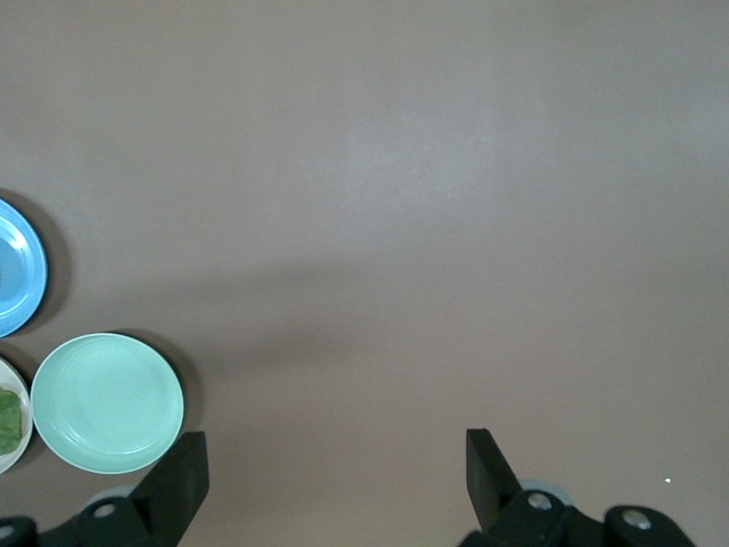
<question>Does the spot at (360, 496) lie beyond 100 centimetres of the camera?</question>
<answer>no</answer>
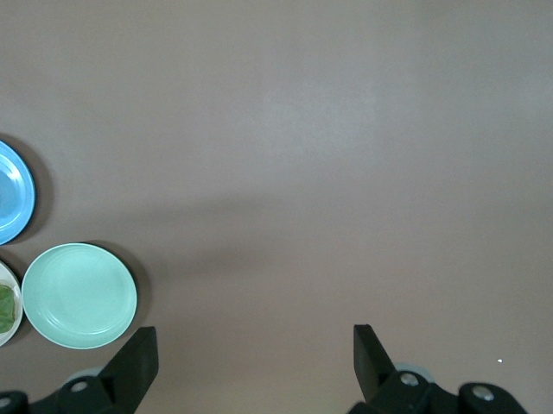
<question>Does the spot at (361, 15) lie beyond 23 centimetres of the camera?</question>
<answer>yes</answer>
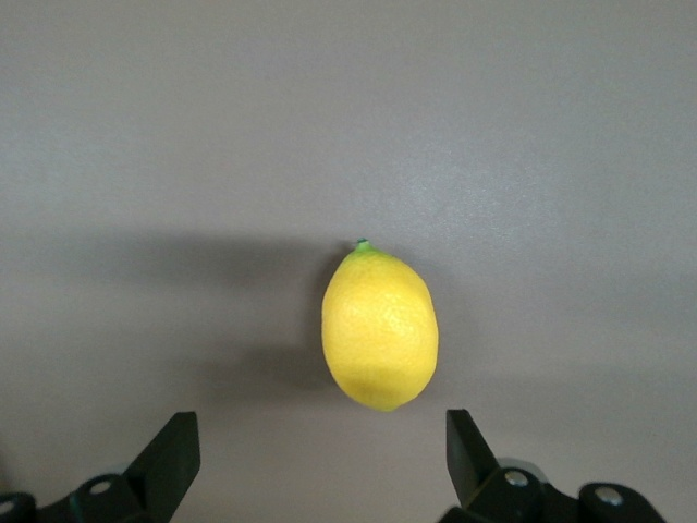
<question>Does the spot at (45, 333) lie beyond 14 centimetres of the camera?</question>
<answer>yes</answer>
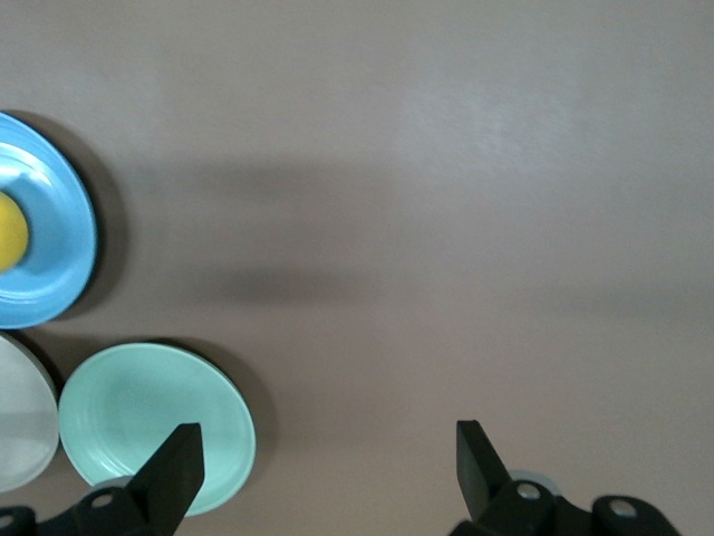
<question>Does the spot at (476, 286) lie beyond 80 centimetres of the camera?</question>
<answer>no</answer>
